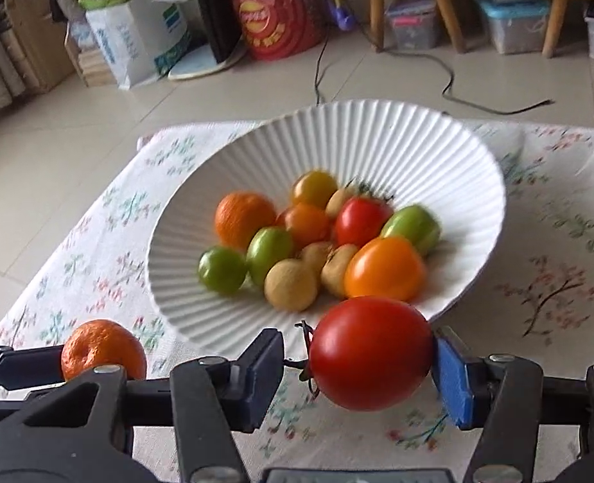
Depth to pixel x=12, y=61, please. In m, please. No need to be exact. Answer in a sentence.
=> Pixel x=12, y=61 appears at a camera distance of 1.77 metres.
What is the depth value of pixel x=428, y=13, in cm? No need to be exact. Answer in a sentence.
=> The distance between the lens and pixel x=428, y=13 is 103 centimetres.
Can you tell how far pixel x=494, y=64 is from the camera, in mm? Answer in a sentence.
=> From the viewpoint of this photo, pixel x=494, y=64 is 982 millimetres away.
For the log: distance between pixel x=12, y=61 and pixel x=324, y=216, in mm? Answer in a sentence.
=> From pixel x=12, y=61 to pixel x=324, y=216 it is 2143 millimetres.
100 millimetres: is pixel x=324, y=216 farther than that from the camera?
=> Yes.
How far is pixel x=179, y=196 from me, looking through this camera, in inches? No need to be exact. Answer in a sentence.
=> Pixel x=179, y=196 has a depth from the camera of 12 inches.
